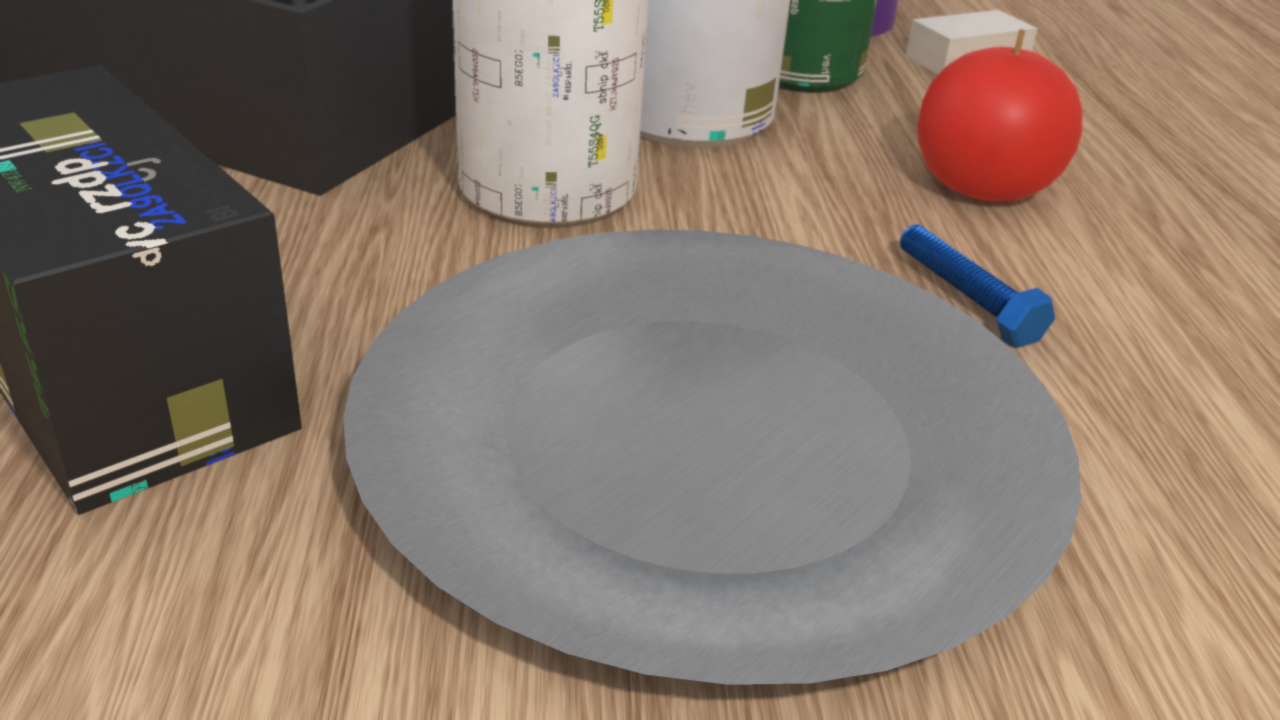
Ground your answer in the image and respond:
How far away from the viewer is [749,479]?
336 mm

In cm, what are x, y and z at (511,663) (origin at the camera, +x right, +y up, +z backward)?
(-3.1, -7.3, -28.0)

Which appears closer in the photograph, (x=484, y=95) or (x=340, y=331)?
(x=340, y=331)

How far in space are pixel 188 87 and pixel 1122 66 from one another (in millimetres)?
500

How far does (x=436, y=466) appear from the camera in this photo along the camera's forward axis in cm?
32.1

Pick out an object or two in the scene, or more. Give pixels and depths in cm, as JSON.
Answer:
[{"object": "box", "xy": [132, 293], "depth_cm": 29.2}, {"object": "bolt", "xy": [983, 288], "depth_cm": 41.9}]

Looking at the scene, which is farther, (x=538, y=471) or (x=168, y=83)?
(x=168, y=83)

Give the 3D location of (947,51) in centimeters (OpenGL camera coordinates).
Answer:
(16.5, 16.5, -62.4)

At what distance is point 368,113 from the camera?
0.486m

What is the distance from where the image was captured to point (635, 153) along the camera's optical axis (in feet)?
1.540

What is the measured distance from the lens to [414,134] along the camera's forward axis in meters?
0.522

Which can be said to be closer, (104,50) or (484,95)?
(484,95)

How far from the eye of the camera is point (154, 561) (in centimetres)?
30.1

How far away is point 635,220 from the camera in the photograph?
473 millimetres

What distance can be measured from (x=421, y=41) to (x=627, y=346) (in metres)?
0.199

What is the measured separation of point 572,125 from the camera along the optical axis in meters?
0.435

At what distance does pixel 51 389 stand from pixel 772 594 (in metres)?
0.187

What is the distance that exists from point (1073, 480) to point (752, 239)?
0.154 m
